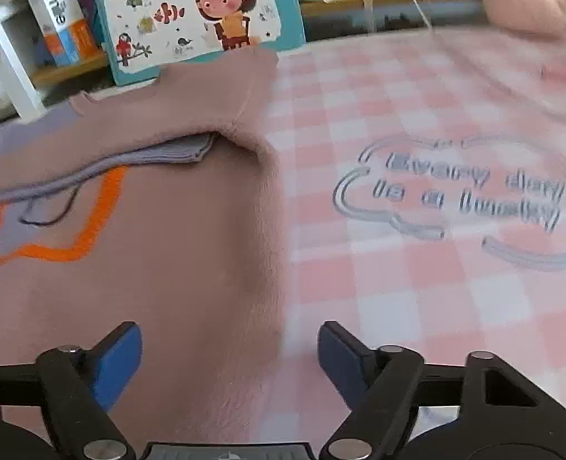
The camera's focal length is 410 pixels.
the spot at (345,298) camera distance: 18.5 cm.
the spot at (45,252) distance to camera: 23.8 cm.
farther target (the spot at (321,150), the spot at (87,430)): The spot at (321,150).
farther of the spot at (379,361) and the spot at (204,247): The spot at (204,247).
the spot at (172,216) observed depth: 24.2 cm.
